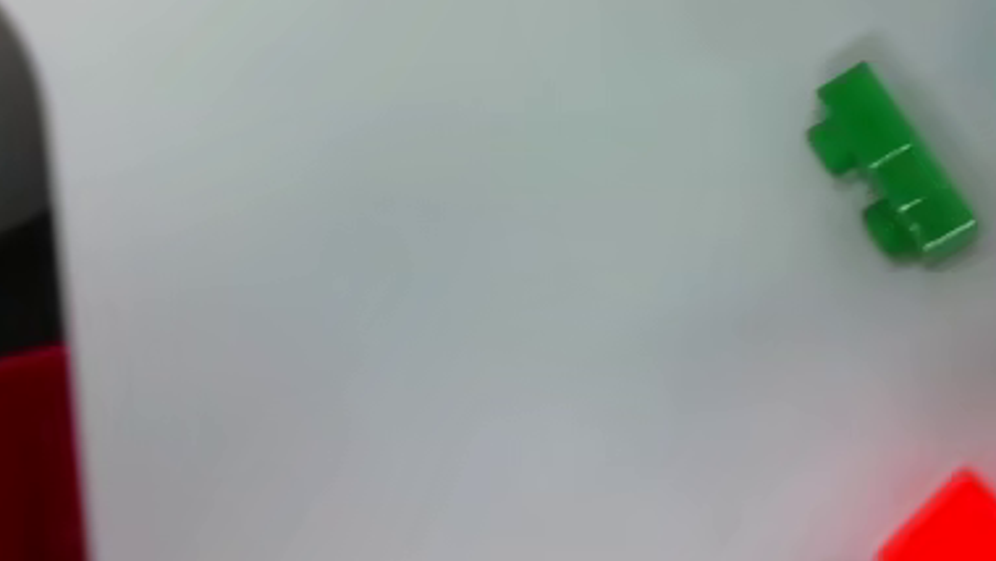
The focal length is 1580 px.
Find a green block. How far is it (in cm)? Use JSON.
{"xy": [889, 171], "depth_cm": 24.4}
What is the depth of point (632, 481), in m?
0.248
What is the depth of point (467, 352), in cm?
25.9
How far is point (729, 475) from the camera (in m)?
0.246
